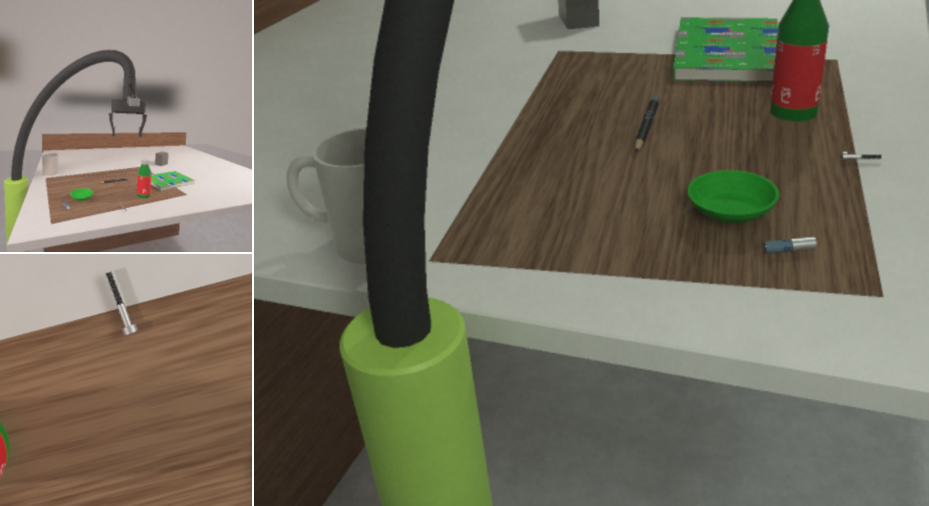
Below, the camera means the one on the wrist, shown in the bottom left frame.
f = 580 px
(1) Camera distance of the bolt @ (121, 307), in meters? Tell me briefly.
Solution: From the lens, the bolt @ (121, 307) is about 0.346 m away.
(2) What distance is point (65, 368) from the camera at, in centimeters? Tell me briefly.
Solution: From the viewpoint of this photo, point (65, 368) is 35.9 cm away.
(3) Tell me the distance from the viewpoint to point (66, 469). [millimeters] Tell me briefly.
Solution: From the lens, point (66, 469) is about 371 mm away.
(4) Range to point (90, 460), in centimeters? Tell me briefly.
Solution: In camera coordinates, point (90, 460) has a depth of 37.1 cm.
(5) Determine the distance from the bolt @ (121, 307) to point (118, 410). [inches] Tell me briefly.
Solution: As the crow flies, the bolt @ (121, 307) to point (118, 410) is 2.6 in.
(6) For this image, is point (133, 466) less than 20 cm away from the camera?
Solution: no
